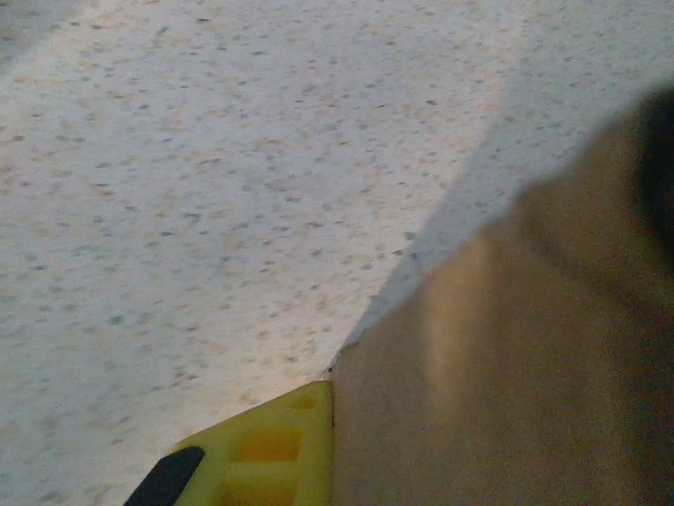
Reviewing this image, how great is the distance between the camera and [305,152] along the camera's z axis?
169 mm

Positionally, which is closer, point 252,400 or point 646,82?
point 252,400

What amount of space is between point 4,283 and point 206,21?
135mm

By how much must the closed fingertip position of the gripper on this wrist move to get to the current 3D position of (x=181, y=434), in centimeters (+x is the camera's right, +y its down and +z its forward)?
(-5.0, 2.3, 3.4)

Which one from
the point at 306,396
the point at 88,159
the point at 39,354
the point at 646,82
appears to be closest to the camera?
the point at 306,396

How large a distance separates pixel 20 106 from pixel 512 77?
21.8cm

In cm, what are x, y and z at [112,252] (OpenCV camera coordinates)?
(-7.8, 0.0, 14.2)

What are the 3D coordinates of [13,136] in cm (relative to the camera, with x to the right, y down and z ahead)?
(-12.0, -4.3, 15.0)

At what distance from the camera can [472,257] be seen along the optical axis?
0.550ft

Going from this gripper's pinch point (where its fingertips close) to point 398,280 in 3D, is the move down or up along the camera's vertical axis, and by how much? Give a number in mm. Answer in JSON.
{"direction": "up", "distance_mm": 23}

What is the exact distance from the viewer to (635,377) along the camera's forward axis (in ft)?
0.506

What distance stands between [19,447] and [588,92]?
280 mm

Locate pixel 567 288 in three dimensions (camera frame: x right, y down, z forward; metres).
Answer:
(0.096, 0.015, 0.169)

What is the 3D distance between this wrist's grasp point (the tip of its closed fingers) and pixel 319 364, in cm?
4.9

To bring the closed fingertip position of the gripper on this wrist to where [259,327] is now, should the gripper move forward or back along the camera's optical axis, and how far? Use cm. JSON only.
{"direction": "forward", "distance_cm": 4.9}

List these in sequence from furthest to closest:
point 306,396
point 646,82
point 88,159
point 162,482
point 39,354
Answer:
point 646,82, point 88,159, point 39,354, point 306,396, point 162,482

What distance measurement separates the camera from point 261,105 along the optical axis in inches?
6.83

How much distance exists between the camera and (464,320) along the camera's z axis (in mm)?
156

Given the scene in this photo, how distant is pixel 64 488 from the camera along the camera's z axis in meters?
0.117

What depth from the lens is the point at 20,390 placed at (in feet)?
0.406

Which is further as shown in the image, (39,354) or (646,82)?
(646,82)

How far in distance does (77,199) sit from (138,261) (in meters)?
0.033

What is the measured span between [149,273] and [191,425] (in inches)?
2.08

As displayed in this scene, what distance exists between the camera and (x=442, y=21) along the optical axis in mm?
210

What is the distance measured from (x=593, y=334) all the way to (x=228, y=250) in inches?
5.71

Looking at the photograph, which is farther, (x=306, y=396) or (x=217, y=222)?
(x=217, y=222)

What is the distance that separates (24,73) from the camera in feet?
0.524
